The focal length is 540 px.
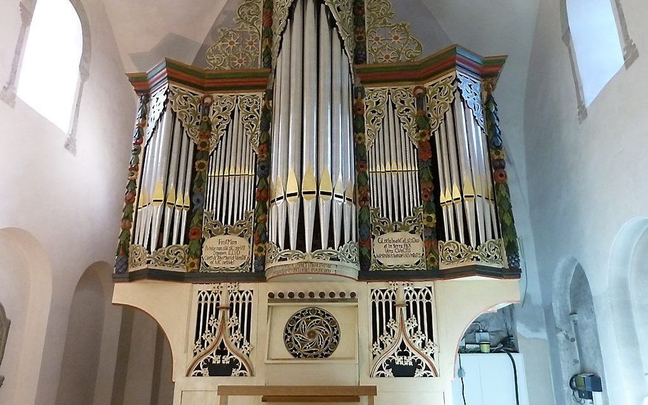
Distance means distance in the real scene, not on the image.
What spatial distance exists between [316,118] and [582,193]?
335 cm

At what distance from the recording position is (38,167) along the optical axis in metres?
6.63

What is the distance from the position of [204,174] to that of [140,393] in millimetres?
4268

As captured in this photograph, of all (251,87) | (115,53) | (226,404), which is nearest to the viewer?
(226,404)

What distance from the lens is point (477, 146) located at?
6285mm

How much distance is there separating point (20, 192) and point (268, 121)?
301 cm

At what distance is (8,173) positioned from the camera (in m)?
6.07

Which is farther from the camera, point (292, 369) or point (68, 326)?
point (68, 326)

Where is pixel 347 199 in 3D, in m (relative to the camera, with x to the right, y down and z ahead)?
(0.27, -0.03, 6.09)

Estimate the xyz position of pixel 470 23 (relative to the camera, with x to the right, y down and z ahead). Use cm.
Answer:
(240, -294, 888)

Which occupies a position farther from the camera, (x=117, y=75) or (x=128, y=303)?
(x=117, y=75)

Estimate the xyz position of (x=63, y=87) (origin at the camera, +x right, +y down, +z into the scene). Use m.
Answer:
(-3.60, -1.60, 7.50)

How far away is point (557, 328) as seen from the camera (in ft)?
25.2

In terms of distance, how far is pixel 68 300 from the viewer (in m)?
7.29

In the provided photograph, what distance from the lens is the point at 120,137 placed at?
349 inches

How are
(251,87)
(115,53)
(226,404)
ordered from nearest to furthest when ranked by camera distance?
(226,404)
(251,87)
(115,53)

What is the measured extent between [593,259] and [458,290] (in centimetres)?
165

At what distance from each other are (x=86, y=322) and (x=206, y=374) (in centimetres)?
310

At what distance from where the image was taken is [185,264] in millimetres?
6191

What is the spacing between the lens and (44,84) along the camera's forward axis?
23.4ft

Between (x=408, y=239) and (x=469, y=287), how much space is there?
0.86 m

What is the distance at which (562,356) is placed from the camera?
751 centimetres

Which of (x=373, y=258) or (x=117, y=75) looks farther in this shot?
(x=117, y=75)
